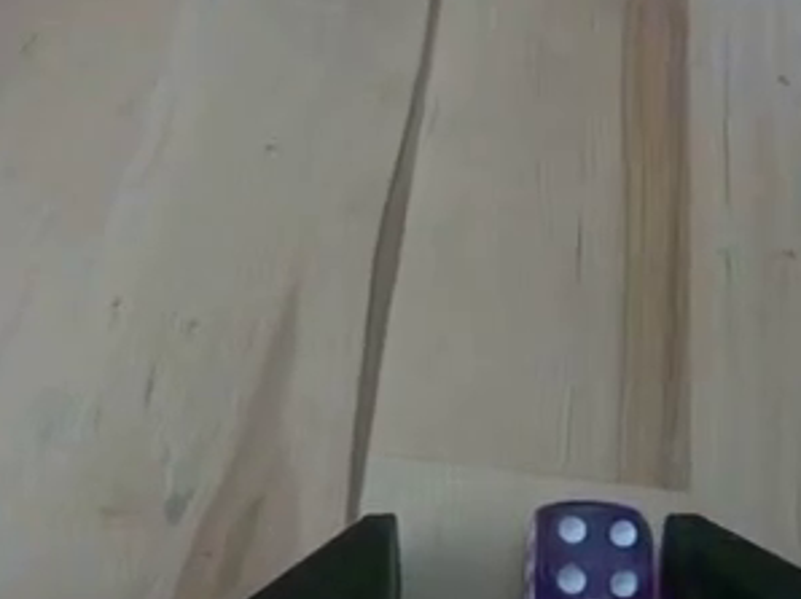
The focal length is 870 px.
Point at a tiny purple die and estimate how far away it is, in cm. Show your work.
Location: (589, 538)
Opposite edges: (525, 568), (651, 568)
Size in the image = 651 - 525 = 126 px
Physical size ≈ 1.5 cm
Depth = focal length * physical size / size in the image = 870 * 1.5 / 126 = 10.4 cm
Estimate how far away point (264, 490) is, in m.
0.11
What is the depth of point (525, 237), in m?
0.13
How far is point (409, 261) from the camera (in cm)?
13.0
